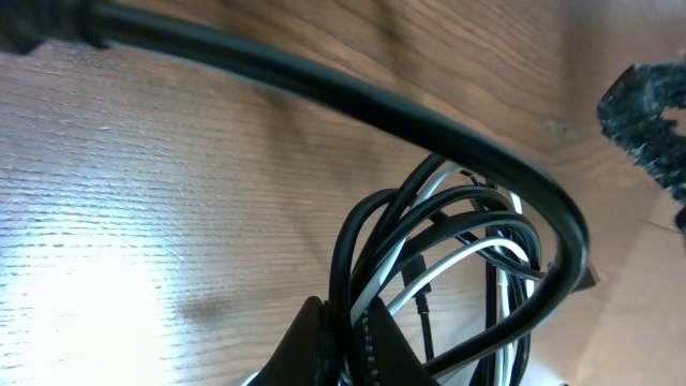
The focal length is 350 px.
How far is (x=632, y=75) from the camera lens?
0.094 meters

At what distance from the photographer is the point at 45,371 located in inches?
6.66

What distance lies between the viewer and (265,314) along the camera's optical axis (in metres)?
0.234

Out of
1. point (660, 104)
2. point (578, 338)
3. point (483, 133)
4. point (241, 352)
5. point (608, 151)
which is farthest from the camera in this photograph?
point (578, 338)

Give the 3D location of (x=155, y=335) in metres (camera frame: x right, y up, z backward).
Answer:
(-0.107, -0.080, -0.195)

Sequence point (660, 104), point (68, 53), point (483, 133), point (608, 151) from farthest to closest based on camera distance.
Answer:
point (608, 151), point (483, 133), point (68, 53), point (660, 104)

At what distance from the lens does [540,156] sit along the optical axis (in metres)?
0.373

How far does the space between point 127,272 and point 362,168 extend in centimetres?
15.0

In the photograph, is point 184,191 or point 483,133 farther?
point 483,133

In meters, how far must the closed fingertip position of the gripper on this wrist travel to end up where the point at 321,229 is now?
0.143

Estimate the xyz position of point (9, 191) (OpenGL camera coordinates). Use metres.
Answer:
(-0.136, 0.001, -0.139)

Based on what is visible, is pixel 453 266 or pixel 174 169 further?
pixel 453 266

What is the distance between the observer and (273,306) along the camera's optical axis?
0.236 meters

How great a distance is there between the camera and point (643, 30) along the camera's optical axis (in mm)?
413

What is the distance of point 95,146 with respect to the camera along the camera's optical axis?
0.150m

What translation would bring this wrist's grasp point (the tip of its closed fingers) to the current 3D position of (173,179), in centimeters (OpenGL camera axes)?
(-8.5, 4.1, -7.7)

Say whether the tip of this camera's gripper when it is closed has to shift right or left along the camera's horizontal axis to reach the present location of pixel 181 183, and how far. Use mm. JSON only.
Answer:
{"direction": "left", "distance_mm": 82}

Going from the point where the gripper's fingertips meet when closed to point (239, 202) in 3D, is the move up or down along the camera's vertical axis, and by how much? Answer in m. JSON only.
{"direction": "up", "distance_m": 0.029}

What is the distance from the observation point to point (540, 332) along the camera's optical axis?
22.49 inches

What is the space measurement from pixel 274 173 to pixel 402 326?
0.695 feet

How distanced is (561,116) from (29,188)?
0.434m

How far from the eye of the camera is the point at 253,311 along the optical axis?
227mm

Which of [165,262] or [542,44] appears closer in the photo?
[165,262]

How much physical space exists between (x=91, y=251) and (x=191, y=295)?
0.057 meters

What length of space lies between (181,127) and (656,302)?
0.914 metres

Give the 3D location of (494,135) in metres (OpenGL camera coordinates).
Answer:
(0.135, 0.052, -0.313)

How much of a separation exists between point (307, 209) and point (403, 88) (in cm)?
10.4
